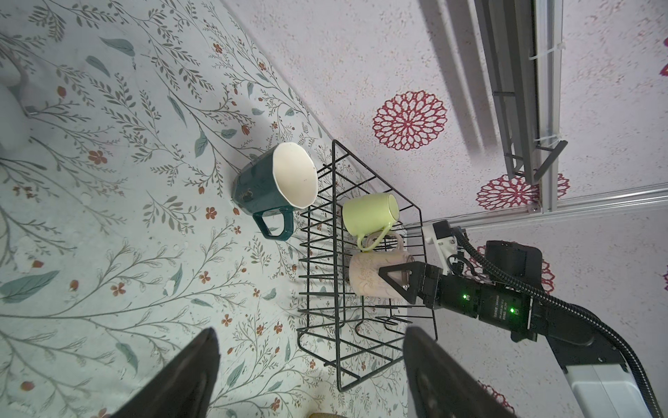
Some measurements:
What depth would a depth sensor at the camera report for pixel <143, 91>? Report lengths in inches. Tell me briefly.
Answer: Approximately 11.3 inches.
Tell me the distance between the camera and pixel <140, 98>. Report lengths in inches. Tell me briefly.
Answer: Approximately 11.1 inches.
For this image, is pixel <256, 364> less than 6.6 inches away from the camera?
Answer: No
Depth of pixel <341, 15> from the viewer? Report lengths in inches. Answer in a sentence.
Answer: Its depth is about 16.8 inches.
What's the depth to pixel <298, 400>? Report lengths in inches. Tell me briefly.
Answer: Maybe 14.9 inches.
How far does the camera sit from pixel <239, 160>? Report lengths in inches. Tell me briefly.
Answer: About 14.8 inches from the camera.
Between pixel <341, 15> and pixel <256, 364>, how far is it? Report lengths in inches. Tell me briefly.
Answer: About 22.1 inches.
Camera distance of pixel <496, 201>? Report lengths in inches. Tell me briefly.
Answer: About 29.4 inches.
